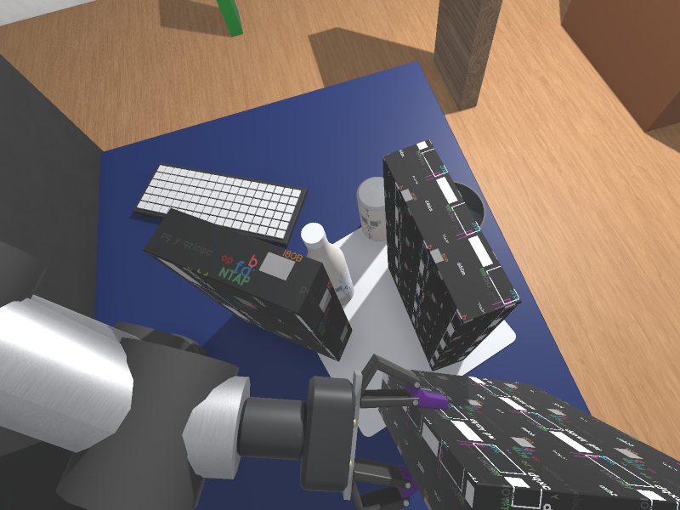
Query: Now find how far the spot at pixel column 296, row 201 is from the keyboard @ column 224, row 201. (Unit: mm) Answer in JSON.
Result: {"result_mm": 154}
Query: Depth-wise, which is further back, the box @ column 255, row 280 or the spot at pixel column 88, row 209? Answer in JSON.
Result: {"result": "spot at pixel column 88, row 209"}
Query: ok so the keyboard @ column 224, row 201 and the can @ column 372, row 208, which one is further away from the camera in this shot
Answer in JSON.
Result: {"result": "keyboard"}
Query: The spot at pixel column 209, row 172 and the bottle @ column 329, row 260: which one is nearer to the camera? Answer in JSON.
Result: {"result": "bottle @ column 329, row 260"}
